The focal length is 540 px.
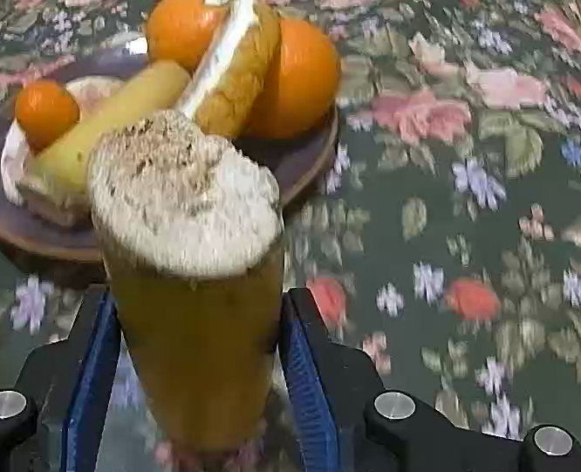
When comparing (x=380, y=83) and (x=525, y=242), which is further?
(x=380, y=83)

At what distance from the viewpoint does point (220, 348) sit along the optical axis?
10.0cm

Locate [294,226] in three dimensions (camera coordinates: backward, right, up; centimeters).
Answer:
(-22.8, 0.2, 0.4)

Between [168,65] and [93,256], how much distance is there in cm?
12.1

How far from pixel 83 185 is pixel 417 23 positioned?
24.8 cm

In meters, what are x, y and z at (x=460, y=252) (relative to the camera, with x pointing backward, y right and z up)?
(-0.227, 0.074, -0.008)

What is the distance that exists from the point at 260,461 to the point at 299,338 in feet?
0.292

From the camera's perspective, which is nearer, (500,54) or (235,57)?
(235,57)

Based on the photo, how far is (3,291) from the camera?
218 mm

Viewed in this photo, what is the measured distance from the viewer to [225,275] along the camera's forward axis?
0.084 metres

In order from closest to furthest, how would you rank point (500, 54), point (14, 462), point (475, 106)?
point (14, 462), point (475, 106), point (500, 54)

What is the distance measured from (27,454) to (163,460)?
112mm

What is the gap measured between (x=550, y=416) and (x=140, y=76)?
0.825 feet

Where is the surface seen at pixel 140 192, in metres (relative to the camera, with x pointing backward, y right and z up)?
(-0.088, -0.025, 0.007)

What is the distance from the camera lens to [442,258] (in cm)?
22.4

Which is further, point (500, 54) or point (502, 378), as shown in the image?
point (500, 54)

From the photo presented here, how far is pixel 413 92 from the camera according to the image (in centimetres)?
30.1

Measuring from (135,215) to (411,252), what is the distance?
160 millimetres

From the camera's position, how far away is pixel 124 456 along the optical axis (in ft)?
0.558

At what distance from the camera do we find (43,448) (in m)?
0.068

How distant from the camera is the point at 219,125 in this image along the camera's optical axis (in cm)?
20.6

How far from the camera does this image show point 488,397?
18.7 cm

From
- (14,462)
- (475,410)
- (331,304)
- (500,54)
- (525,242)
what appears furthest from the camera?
(500,54)
